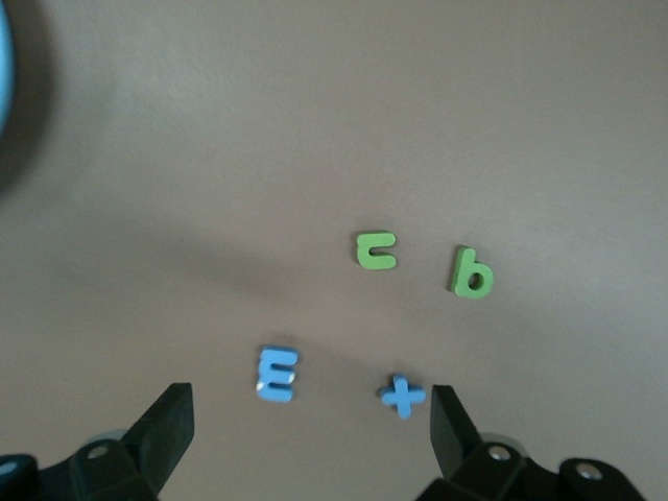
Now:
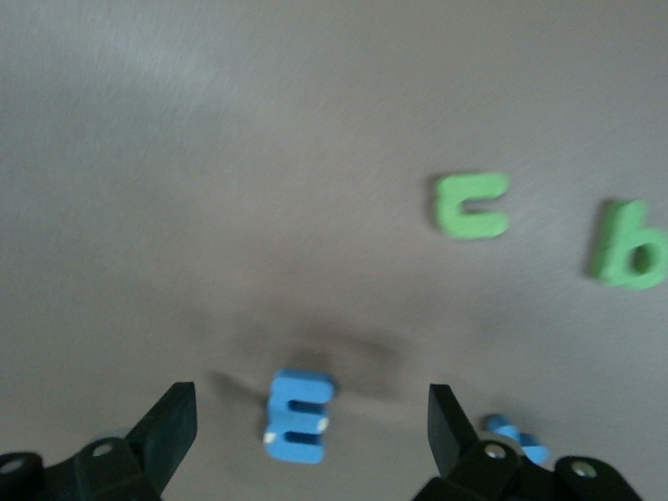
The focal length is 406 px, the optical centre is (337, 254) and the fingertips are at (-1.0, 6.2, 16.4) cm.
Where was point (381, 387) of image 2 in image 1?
[328, 356]
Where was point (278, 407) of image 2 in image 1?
[264, 368]
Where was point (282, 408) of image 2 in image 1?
[267, 368]
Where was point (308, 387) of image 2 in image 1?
[283, 356]
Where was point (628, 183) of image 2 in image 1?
[469, 236]
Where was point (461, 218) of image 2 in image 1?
[371, 257]
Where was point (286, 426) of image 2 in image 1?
[269, 379]
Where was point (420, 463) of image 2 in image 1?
[352, 403]
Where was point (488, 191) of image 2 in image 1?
[386, 242]
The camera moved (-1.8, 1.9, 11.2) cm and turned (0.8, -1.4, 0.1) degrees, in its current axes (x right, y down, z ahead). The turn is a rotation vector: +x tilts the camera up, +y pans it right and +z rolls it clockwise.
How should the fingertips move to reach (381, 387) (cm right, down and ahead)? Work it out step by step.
Match in image 1: (328, 356)
Lens distortion: small
Without the rotation = (328, 356) rotated by (-0.8, 1.4, -0.1) degrees = (338, 362)
Parallax in x = 338 - 381 = -43 px
Pixels from centre = 338 - 337 = 1 px
Depth = (focal length × move right - pixels from centre × move ahead) / parallax = (406 × (-1.8) - 1 × 11.2) / (-43) = (-730.8 - 11.2) / (-43) = -742 / (-43) = 17.3 cm
Right of the camera = (x - centre x) × depth / focal length = (381 - 337) × 17.3 / 406 = 1.9 cm
Down from the camera = (y - centre y) × depth / focal length = (387 - 254) × 17.3 / 406 = 5.7 cm
From the fingertips = (right, down, depth) - fingertips = (1.9, 5.7, 17.3) - (-1.0, 6.2, 16.4) = (2.9, -0.5, 0.9) cm
Between the fingers? maybe
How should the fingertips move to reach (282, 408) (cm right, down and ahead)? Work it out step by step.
Match in image 1: (267, 368)
Lens distortion: small
Without the rotation = (267, 368) rotated by (-0.8, 1.4, -0.1) degrees = (277, 374)
Parallax in y = 374 - 408 = -34 px
Pixels from centre = 374 - 254 = 120 px
Depth = (focal length × move down - pixels from centre × move ahead) / parallax = (406 × 1.9 - 120 × 11.2) / (-34) = (771.4 - 1344) / (-34) = -572.6 / (-34) = 16.8 cm
Right of the camera = (x - centre x) × depth / focal length = (282 - 337) × 16.8 / 406 = -2.3 cm
Down from the camera = (y - centre y) × depth / focal length = (408 - 254) × 16.8 / 406 = 6.4 cm
From the fingertips = (right, down, depth) - fingertips = (-2.3, 6.4, 16.8) - (-1.0, 6.2, 16.4) = (-1.3, 0.2, 0.4) cm
Between the fingers? yes
